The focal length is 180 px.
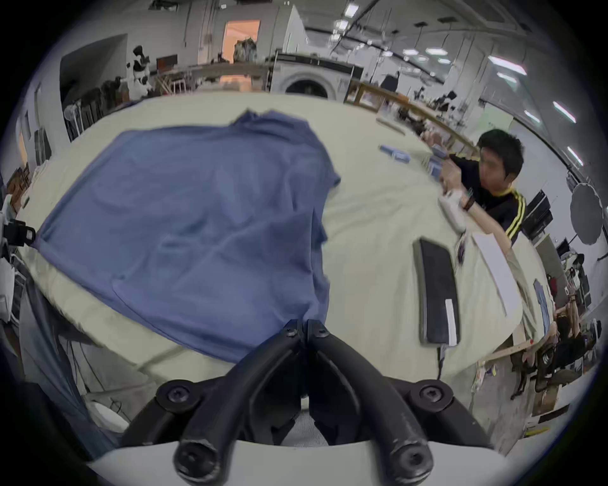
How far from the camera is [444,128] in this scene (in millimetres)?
1133

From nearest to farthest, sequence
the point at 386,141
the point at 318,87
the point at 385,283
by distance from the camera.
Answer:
1. the point at 385,283
2. the point at 386,141
3. the point at 318,87

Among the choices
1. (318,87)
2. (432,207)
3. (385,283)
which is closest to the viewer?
(385,283)

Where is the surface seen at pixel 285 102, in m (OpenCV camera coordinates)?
(-0.076, -0.591, 0.601)

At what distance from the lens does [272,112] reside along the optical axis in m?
0.35

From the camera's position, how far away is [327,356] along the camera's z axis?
2.88 inches

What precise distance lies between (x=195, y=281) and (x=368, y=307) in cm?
17.9

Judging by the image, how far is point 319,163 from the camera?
314 mm

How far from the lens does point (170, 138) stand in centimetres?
30.8

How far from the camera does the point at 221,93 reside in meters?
0.66

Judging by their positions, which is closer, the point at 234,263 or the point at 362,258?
the point at 234,263

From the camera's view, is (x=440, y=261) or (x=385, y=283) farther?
(x=440, y=261)

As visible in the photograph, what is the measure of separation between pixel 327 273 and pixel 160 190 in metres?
0.28

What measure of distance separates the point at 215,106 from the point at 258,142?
0.41 metres

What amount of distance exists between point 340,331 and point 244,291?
3.93 inches

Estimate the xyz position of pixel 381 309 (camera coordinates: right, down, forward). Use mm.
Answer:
(85, 74, 178)

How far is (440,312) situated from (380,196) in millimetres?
216

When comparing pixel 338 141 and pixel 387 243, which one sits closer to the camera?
pixel 387 243

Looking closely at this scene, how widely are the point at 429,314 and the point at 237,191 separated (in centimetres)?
30.3

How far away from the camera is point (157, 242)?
0.17 meters

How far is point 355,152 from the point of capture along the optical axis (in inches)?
15.51

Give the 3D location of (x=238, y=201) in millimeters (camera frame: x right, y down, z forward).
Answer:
(-87, -56, 226)

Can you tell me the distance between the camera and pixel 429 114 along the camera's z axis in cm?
106.2
